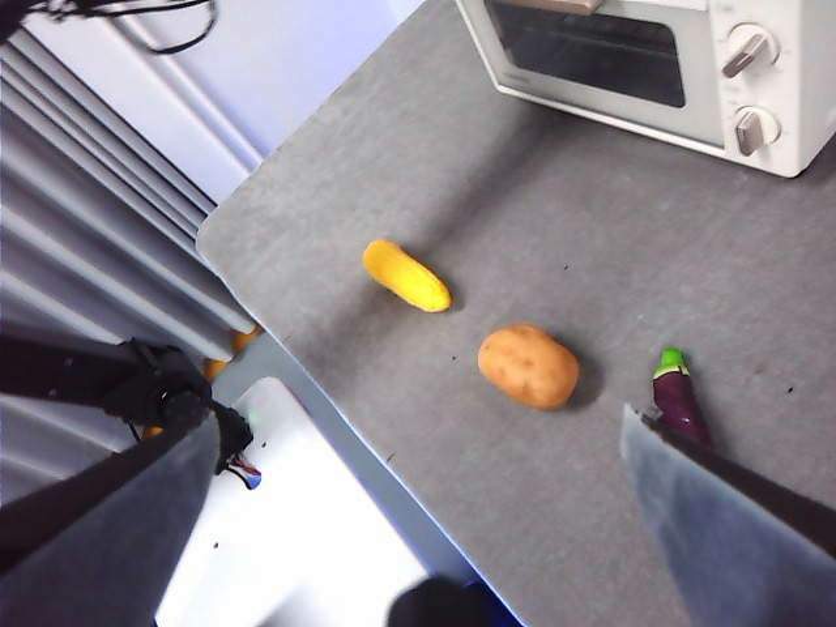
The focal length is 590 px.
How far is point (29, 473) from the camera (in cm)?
157.2
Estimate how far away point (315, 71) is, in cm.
154.0
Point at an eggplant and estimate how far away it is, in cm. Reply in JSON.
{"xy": [678, 399], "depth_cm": 43.5}
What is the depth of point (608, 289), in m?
0.54
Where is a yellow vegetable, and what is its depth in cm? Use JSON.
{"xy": [406, 274], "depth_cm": 61.1}
